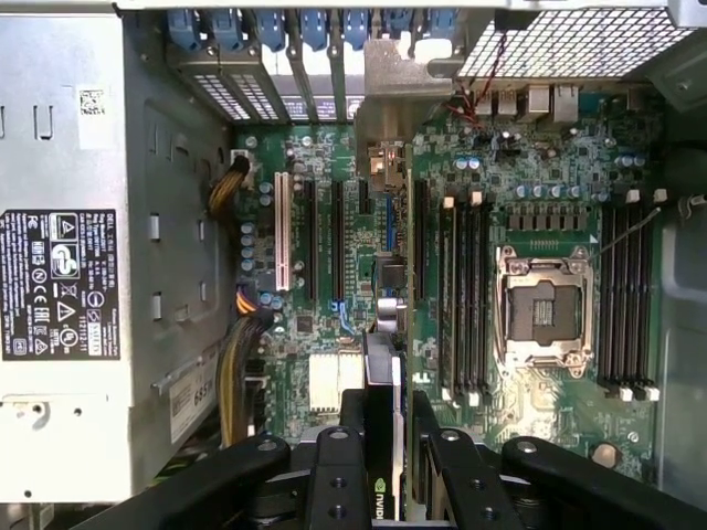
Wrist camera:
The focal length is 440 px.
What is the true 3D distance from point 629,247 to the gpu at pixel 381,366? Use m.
0.273 m
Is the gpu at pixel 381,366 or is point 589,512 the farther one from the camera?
the gpu at pixel 381,366
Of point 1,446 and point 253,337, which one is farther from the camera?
point 253,337
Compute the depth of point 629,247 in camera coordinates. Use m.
0.329 m
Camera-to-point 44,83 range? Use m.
0.179 m
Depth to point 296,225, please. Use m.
0.325 m
